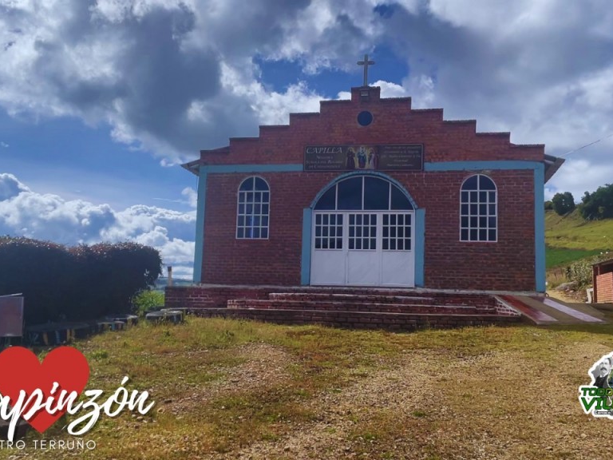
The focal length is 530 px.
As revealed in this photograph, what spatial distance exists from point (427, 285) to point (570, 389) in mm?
7718

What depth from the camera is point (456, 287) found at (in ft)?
43.3

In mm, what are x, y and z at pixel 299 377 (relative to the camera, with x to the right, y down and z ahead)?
(-81, 1748, 6269)

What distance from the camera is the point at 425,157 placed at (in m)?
13.7

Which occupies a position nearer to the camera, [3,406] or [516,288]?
[3,406]

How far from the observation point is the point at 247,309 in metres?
11.5

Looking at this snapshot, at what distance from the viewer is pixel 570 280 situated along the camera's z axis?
28666 mm

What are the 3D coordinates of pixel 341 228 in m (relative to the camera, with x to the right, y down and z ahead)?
(0.92, -0.03, 14.01)

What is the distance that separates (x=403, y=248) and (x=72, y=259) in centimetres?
783

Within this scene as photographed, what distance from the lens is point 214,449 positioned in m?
4.18

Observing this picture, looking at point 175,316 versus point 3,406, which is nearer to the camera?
point 3,406

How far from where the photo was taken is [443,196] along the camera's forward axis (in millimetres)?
13467

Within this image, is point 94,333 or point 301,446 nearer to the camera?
point 301,446

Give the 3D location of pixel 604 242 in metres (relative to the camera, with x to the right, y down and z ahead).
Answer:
(24.86, 1.02, 44.18)

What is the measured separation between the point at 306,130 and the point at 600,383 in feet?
35.9

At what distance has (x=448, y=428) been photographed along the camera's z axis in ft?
15.0

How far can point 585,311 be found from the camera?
474 inches

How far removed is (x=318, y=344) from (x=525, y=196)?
7.49m

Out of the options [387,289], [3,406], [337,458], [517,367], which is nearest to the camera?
[337,458]

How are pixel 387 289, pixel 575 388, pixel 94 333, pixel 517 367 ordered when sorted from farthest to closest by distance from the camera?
pixel 387 289 > pixel 94 333 > pixel 517 367 > pixel 575 388

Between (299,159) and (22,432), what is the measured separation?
1059 centimetres

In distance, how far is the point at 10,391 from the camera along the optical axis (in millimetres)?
4882

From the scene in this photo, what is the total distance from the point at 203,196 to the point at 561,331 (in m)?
9.44
